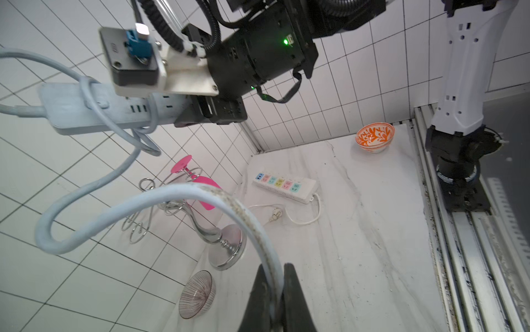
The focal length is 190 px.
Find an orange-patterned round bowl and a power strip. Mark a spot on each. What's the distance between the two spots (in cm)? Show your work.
Orange-patterned round bowl: at (374, 137), depth ≈ 62.9 cm
Power strip: at (297, 188), depth ≈ 62.9 cm
Difference in the image plane ≈ 30.5 cm
Depth difference = 62.9 - 62.9 = 0.0 cm
Distance = √(difference in the image plane² + depth difference²) = √(30.5² + 0.0²) = 30.5 cm
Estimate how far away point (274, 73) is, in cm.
20.4
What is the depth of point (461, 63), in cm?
31.6
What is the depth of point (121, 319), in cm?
49.7
